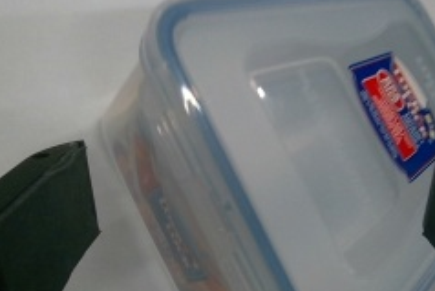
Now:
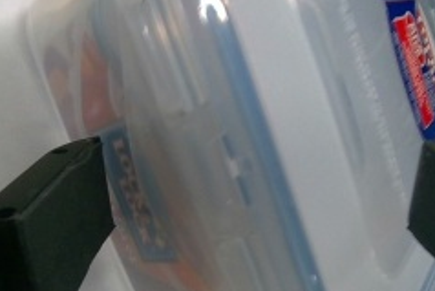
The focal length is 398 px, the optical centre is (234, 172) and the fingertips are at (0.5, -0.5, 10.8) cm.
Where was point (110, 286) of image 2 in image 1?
out of view
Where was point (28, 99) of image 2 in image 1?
[105, 175]
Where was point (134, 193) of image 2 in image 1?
[175, 233]
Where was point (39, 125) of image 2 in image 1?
[114, 191]
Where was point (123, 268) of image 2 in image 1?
[177, 289]
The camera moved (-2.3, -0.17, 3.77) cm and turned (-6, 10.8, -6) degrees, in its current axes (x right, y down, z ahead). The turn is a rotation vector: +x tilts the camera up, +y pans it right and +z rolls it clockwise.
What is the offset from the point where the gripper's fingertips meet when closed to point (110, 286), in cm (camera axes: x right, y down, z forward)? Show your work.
Same point in image 1: out of view, so can't triangulate
Depth ≈ 11.4 cm
Right of the camera = (x − centre x) × depth / focal length = (110 − 234) × 11.4 / 398 = -3.6 cm
Down from the camera = (y − centre y) × depth / focal length = (286 − 172) × 11.4 / 398 = 3.3 cm
Offset = (right, down, depth) − fingertips = (-3.6, 3.3, 11.4) − (0.5, -0.5, 10.8) = (-4.1, 3.8, 0.6) cm
Would closing now pinch that exact spot? no
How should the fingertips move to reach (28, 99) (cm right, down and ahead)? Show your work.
Same point in image 1: (105, 175)
Lens distortion: small
Without the rotation = (105, 175) rotated by (6, -10.8, 6) degrees = (17, 113)
Shift in y = 113 − 99 = 14 px
Pixels from centre = 113 − 172 = -59 px
Depth = (focal length × move down − pixels from centre × move ahead) / shift = (398 × (-0.17) − (-59) × 3.77) / 14 = (-67.66 − (-222.43)) / 14 = 154.77 / 14 = 11.1 cm
Right of the camera = (x − centre x) × depth / focal length = (28 − 234) × 11.1 / 398 = -5.7 cm
Down from the camera = (y − centre y) × depth / focal length = (99 − 172) × 11.1 / 398 = -2.0 cm
Offset = (right, down, depth) − fingertips = (-5.7, -2.0, 11.1) − (0.5, -0.5, 10.8) = (-6.2, -1.5, 0.3) cm
Would closing now pinch that exact spot? no
